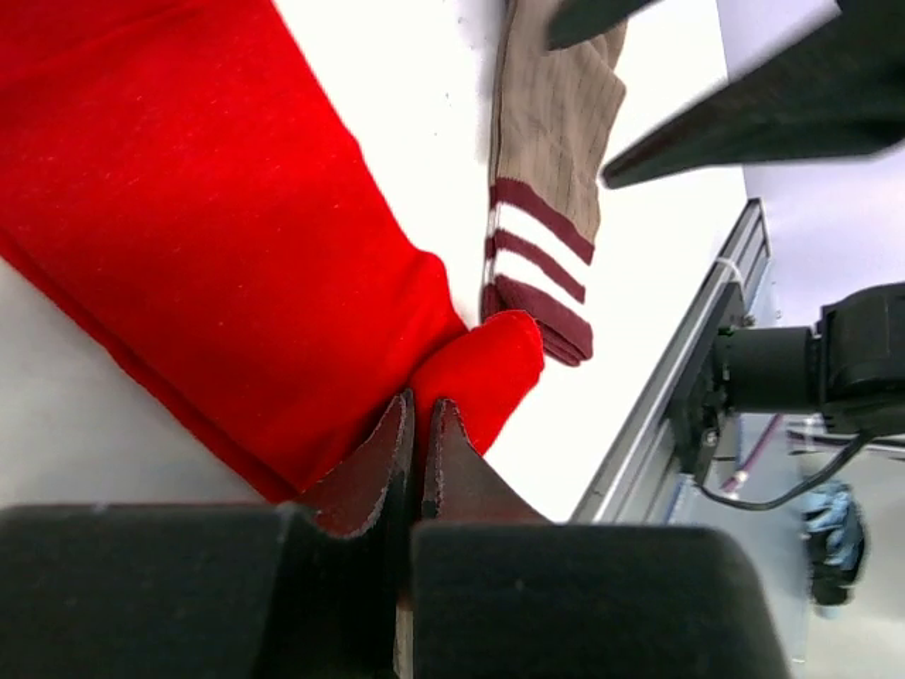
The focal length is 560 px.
**After a pan to centre the sock at pixel (193, 204) that stops halfway, on which side of centre does the sock at pixel (193, 204) remain, right or left?
[1] right
[2] left**
2

**In a right-to-left scan of the image, is the sock at pixel (193, 204) met before or after the midpoint?
[1] before
[2] after**
2

**Imagine walking toward the camera from a point far beyond both objects along its line of sight. Which would you reach second, the sock at pixel (193, 204) or the maroon-and-white striped cuff?
[1] the maroon-and-white striped cuff
[2] the sock**
2

